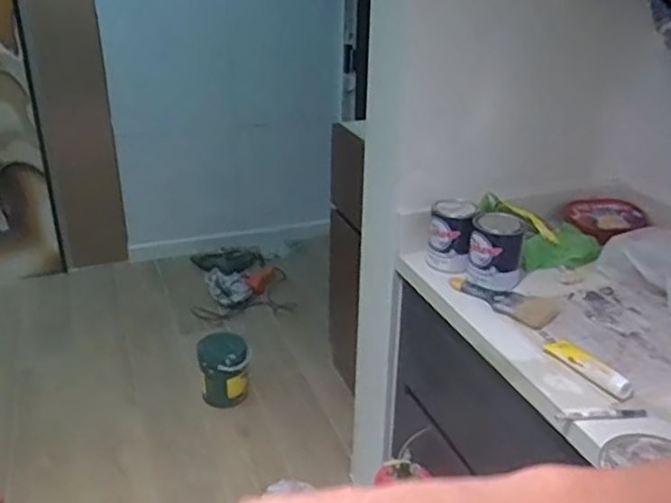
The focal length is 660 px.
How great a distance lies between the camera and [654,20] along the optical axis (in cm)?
153.0

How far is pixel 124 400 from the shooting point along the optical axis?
241.3cm

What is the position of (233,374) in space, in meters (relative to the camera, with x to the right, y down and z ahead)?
(-0.368, 0.443, 2.377)

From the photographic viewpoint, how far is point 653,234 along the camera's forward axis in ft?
4.77

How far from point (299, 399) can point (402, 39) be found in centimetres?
144.4

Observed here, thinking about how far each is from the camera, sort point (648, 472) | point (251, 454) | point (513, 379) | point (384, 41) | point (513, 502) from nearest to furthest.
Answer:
point (513, 502) → point (648, 472) → point (513, 379) → point (384, 41) → point (251, 454)

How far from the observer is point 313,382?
2637mm

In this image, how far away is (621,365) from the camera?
3.760ft

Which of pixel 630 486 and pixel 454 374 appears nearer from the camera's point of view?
pixel 630 486

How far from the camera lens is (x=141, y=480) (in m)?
2.12

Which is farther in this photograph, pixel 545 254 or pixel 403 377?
pixel 403 377

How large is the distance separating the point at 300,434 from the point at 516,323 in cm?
128.2

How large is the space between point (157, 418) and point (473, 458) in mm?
1329

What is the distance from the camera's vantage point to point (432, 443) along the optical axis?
60.63 inches

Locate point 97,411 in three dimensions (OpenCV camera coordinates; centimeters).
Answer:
(-85.1, 57.3, 236.6)

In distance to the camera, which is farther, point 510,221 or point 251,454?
point 251,454

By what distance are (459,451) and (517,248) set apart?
0.47m

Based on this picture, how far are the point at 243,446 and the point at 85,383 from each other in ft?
2.40

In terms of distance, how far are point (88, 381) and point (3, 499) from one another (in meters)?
0.61

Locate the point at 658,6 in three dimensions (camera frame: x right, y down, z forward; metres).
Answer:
(0.731, -0.554, 1.494)

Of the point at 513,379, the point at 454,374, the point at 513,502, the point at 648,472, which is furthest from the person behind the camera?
the point at 454,374

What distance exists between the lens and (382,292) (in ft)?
5.55

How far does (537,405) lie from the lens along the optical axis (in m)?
1.08
